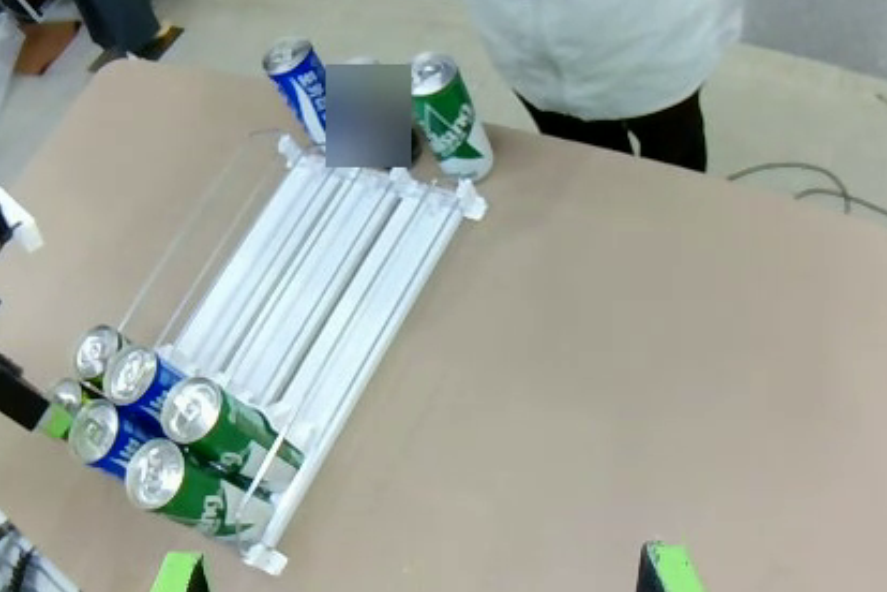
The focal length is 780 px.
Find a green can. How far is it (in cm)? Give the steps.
Position in the image: (444, 108)
Edge pixels: (421, 129), (474, 106)
Span in pixels = √((474 - 421)² + (129 - 106)²) = 58 px
Real span ≈ 5.2 cm
Depth = focal length · real span / span in pixels = 780 · 5.2 / 58 = 69.9 cm
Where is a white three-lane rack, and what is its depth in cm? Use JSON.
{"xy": [292, 320], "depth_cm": 71.7}
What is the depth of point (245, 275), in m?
0.762
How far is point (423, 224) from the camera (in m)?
0.718
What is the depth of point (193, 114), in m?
0.928
